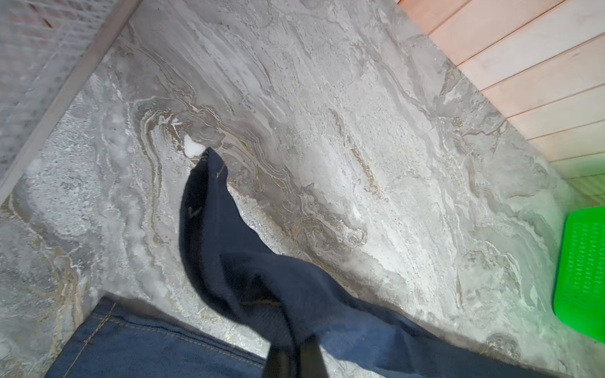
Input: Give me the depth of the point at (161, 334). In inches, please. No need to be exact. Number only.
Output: 8
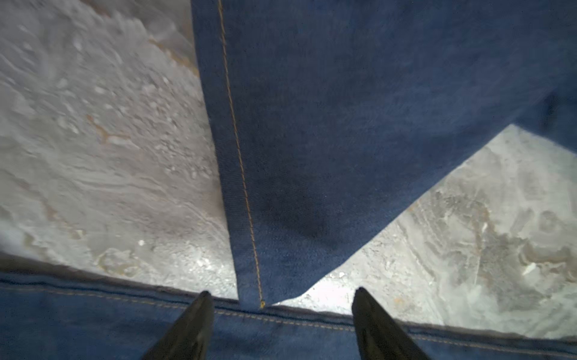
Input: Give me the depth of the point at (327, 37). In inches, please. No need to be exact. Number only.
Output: 4
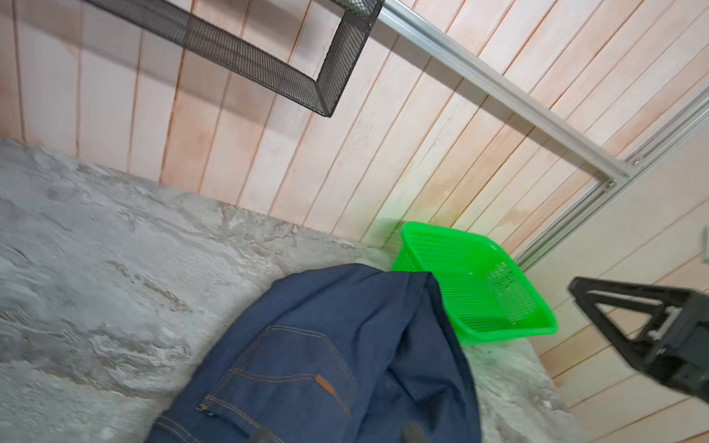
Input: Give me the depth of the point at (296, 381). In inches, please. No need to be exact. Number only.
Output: 15
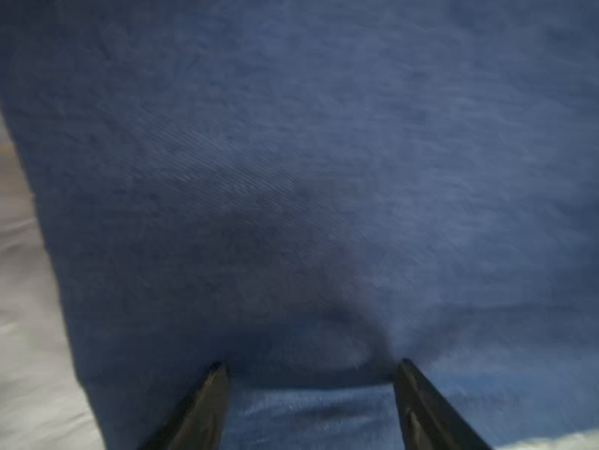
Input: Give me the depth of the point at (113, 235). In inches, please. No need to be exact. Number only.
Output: 4
